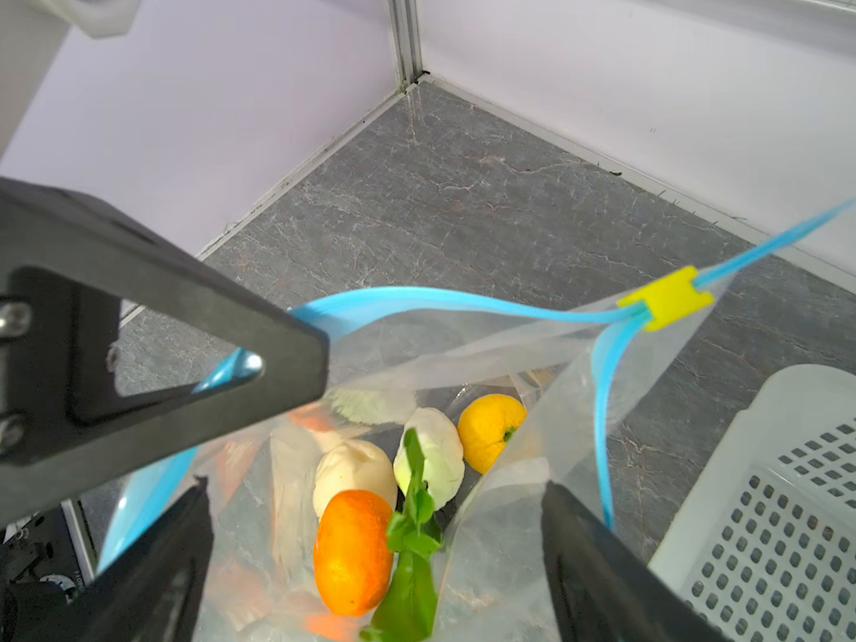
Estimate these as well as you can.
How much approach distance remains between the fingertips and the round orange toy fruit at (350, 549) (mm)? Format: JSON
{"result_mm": 91}
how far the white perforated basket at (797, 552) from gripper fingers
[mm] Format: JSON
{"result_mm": 407}
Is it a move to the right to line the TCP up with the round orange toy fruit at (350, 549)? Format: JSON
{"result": false}
